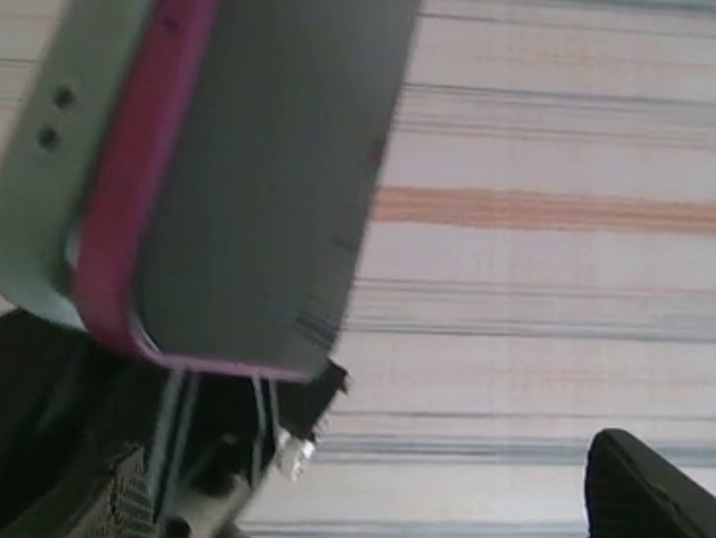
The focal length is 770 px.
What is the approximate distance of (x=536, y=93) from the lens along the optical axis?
2.475 feet

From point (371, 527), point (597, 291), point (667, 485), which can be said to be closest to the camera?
point (667, 485)

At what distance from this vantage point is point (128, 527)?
0.092 metres

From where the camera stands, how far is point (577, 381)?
2.391ft

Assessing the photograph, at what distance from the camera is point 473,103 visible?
29.38 inches

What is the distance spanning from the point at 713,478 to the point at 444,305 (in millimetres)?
301

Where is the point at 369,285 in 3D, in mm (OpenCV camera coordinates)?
(11, 15, 717)

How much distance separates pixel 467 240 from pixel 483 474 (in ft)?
0.702

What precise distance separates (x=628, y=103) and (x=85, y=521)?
2.536 ft

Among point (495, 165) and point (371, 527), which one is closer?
point (371, 527)

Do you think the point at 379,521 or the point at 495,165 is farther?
the point at 495,165

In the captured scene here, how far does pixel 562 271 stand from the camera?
73.8 centimetres

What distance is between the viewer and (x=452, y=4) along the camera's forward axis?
75.4cm

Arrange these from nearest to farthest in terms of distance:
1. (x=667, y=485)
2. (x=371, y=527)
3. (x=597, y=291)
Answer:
1. (x=667, y=485)
2. (x=371, y=527)
3. (x=597, y=291)

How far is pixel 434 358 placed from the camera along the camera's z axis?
28.21 inches

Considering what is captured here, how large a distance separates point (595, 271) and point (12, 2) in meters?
0.615

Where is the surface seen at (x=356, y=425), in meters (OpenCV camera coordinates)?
(-0.002, 0.139, 0.702)

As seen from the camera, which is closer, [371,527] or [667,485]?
[667,485]

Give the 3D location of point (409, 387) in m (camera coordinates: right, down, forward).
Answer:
(0.047, 0.107, 0.711)

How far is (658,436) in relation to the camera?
73.1cm

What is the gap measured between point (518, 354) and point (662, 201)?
0.213 meters

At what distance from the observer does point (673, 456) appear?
0.731m

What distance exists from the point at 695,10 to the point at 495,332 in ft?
1.324
